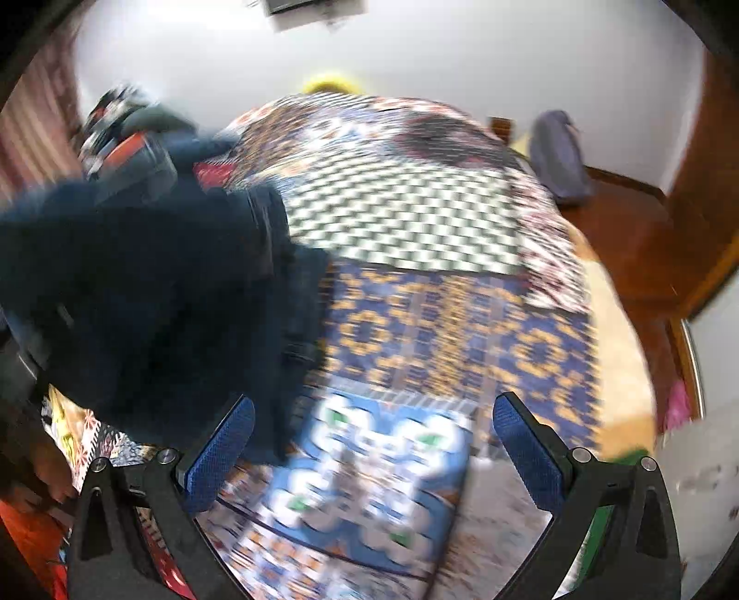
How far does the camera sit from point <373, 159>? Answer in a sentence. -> That's 36.5 cm.
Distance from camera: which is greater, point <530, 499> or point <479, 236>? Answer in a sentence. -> Point <479, 236> is deeper.
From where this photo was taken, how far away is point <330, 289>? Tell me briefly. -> Somewhere near 27.6 cm.
